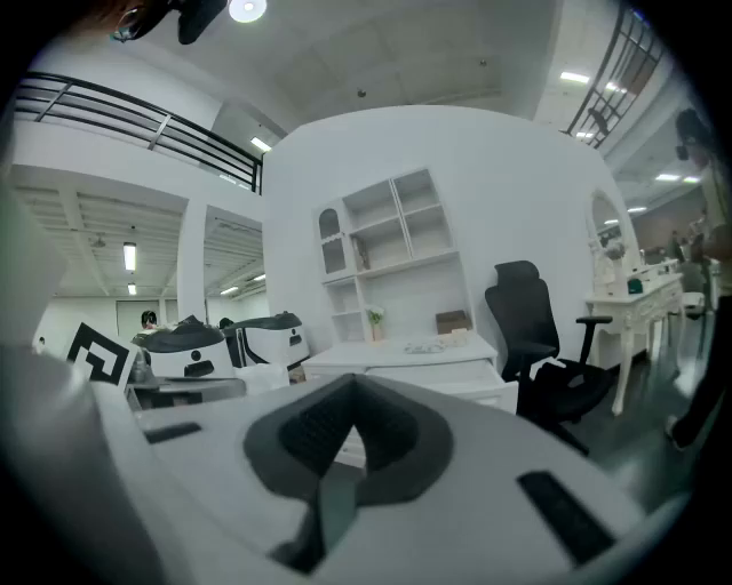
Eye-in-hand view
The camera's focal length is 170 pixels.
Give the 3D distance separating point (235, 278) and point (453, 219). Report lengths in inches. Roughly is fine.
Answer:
184 in
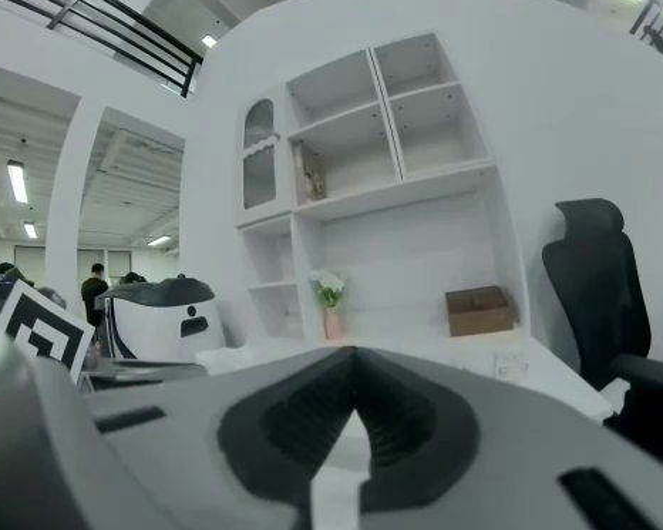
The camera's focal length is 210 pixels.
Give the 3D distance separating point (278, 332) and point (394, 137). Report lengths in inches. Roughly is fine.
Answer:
37 in
